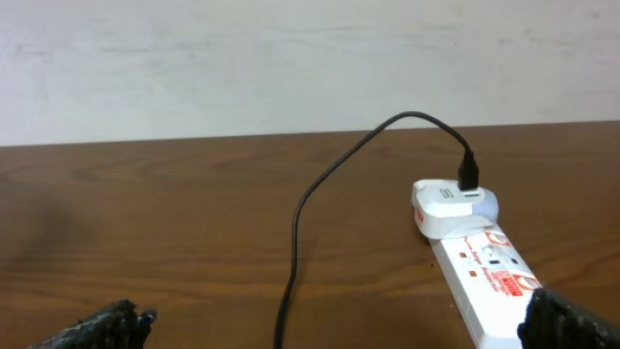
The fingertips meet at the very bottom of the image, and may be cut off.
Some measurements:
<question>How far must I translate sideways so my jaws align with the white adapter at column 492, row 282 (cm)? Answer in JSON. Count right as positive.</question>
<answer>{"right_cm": 13}</answer>
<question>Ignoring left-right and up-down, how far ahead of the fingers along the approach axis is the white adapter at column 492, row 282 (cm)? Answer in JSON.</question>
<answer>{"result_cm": 17}</answer>
